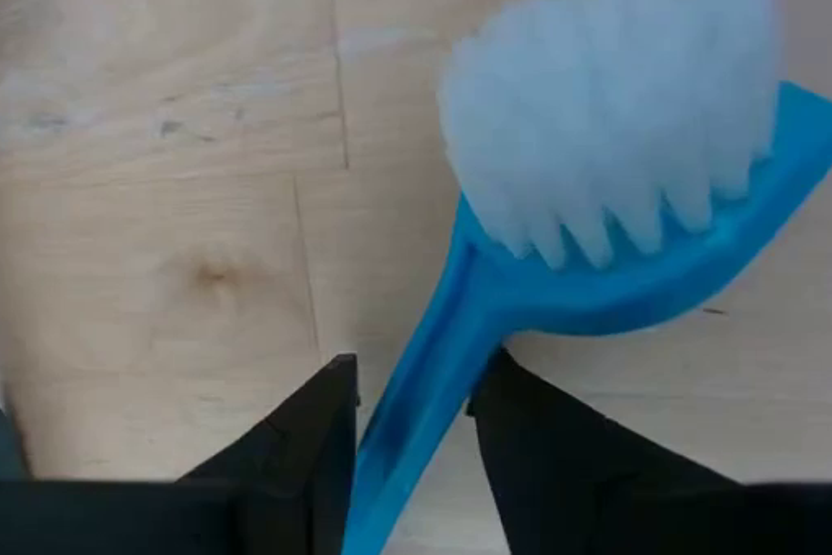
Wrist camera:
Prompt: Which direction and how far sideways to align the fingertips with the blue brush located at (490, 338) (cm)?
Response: right by 0.9 cm

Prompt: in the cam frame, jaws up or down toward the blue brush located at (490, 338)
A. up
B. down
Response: A. up

